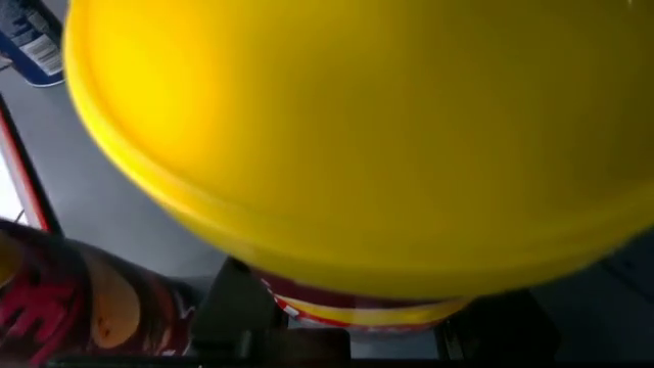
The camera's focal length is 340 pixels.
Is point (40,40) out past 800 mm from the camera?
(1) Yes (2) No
2
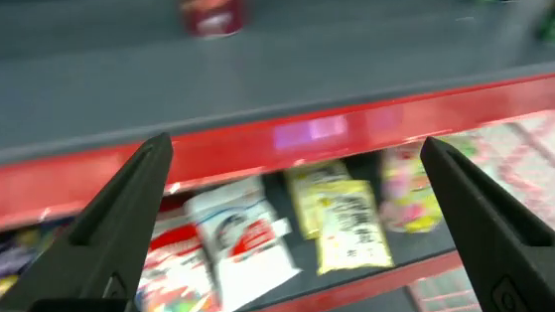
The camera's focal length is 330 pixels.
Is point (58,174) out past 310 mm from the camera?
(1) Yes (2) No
2
